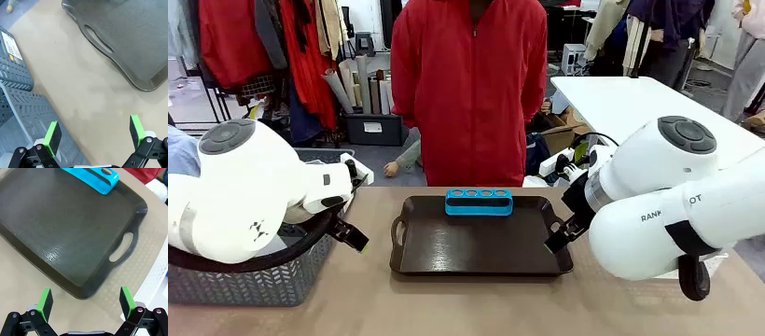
In the real scene, the point at (118, 69) and the grey baskets at pixel (12, 105) are separated by 196 mm, point to point.
Measured from the camera, the point at (118, 69) is 243 mm away.
Checking the point at (31, 110) against the grey baskets at pixel (12, 105), the one with less depth is the grey baskets at pixel (12, 105).
